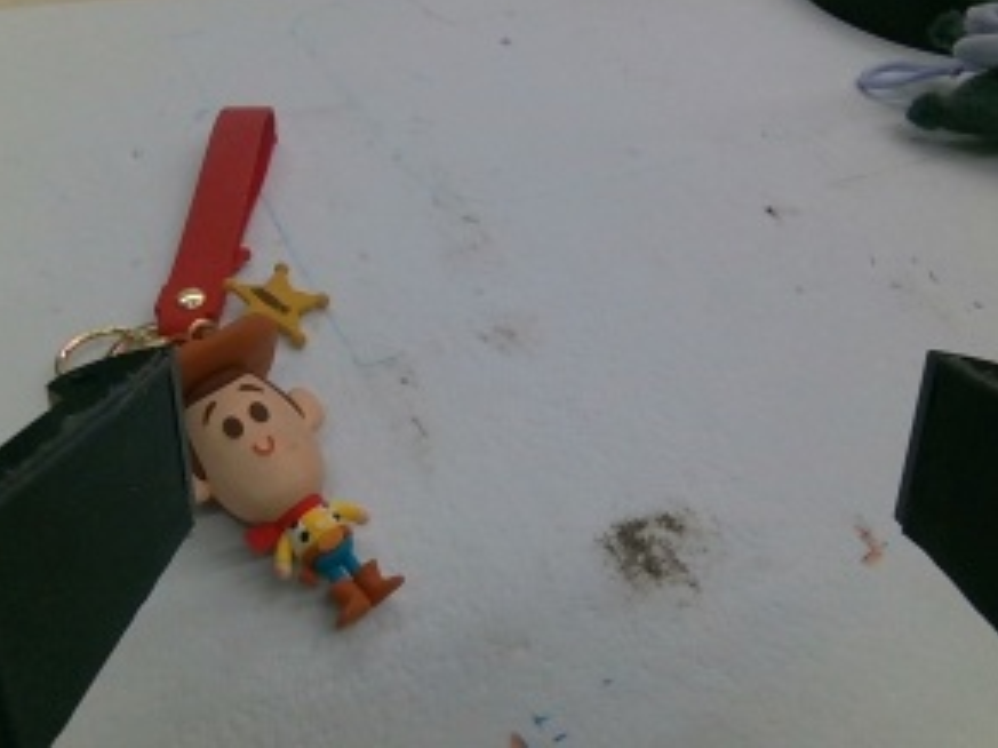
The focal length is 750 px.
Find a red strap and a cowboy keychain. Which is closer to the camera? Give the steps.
Red strap: pixel (241, 145), depth ≈ 25.1 cm
Cowboy keychain: pixel (248, 420), depth ≈ 15.8 cm
Depths: 15.8 < 25.1
Closer: cowboy keychain
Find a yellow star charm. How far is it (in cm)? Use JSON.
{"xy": [289, 300], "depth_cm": 21.2}
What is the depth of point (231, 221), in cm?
22.9
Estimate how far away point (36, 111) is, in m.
0.275
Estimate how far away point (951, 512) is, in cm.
8.6
